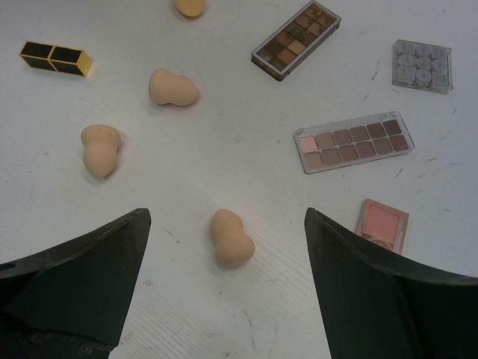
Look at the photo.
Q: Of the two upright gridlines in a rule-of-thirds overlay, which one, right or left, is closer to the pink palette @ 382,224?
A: Right
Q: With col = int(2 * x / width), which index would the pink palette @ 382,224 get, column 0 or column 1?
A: Column 1
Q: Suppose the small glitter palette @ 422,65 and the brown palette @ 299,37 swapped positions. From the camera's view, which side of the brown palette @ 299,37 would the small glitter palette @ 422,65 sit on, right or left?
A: Left
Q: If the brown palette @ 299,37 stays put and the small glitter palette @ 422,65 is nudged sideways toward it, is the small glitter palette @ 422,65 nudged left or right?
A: Left
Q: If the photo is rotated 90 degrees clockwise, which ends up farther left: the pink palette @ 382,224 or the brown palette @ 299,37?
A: The pink palette
